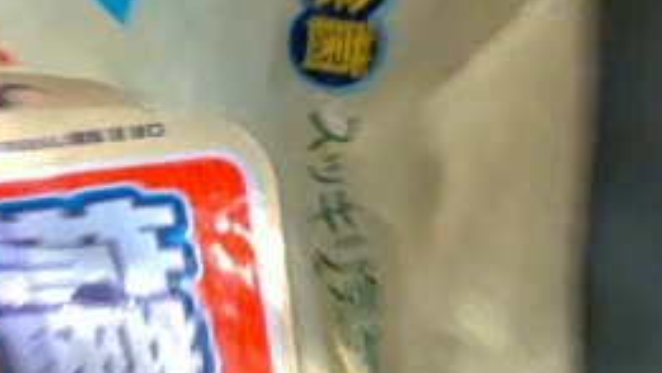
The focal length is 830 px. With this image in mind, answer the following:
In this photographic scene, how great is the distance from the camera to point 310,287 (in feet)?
0.429

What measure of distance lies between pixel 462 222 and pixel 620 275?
1.05 inches

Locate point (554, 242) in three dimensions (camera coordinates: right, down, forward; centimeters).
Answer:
(3.7, 0.9, 13.3)

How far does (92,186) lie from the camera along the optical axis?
0.130 m

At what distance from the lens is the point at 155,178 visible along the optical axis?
130 mm

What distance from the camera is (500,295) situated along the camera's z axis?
0.133 m

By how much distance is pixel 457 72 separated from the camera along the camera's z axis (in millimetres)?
131

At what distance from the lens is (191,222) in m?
0.130

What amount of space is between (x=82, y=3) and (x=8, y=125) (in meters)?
0.022

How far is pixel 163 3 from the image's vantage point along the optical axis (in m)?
0.131

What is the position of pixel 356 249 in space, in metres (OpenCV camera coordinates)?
(0.004, 0.010, 0.131)

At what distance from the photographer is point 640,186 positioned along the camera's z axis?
12.6 cm

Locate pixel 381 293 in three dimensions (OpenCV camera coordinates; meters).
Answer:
(0.008, 0.017, 0.132)

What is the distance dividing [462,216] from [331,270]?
0.023 meters

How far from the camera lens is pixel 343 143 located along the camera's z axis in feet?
0.429

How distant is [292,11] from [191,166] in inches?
1.13

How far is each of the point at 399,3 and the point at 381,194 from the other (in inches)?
1.18

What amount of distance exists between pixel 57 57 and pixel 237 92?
0.099ft
